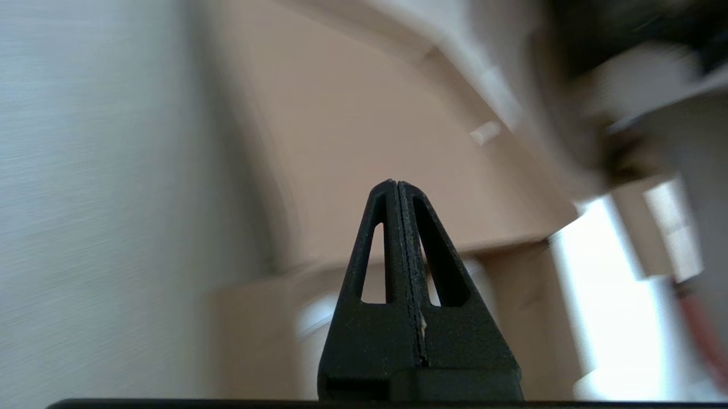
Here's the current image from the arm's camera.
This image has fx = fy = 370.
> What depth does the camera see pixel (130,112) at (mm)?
260
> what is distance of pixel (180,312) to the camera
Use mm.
214
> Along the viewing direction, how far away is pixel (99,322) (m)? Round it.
0.22
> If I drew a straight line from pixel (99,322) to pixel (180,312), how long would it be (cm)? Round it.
5
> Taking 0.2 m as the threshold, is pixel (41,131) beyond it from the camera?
yep
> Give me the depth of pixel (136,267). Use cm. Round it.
23
